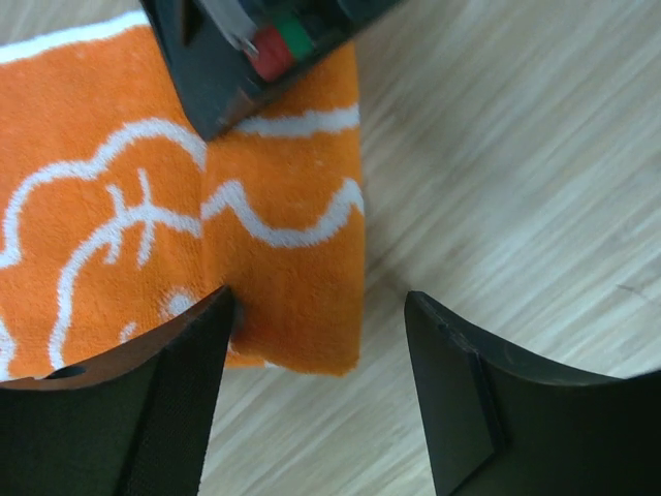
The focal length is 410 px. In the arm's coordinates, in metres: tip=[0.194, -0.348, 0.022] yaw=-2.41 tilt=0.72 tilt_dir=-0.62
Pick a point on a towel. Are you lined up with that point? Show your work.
Towel: pixel (129, 216)
Where the gripper would land if it went straight down: (322, 299)
Error right in the picture ~ -0.072 m
Error up in the picture ~ 0.031 m
Picture right, in the arm's axes = (cos(yaw), sin(yaw)) = (cos(-2.41), sin(-2.41)) = (-0.744, -0.668)
Picture up, in the arm's axes = (-sin(yaw), cos(yaw)) = (0.668, -0.744)
Move = error right * picture right + error up * picture up = -0.072 * (-0.744, -0.668) + 0.031 * (0.668, -0.744) = (0.074, 0.025) m
Goal = tip + move = (0.194, -0.348) + (0.074, 0.025) = (0.268, -0.323) m
Distance to move = sqrt(0.074**2 + 0.025**2) = 0.078 m
Lined up (within 0.02 m)? 0.078 >= 0.02, so no
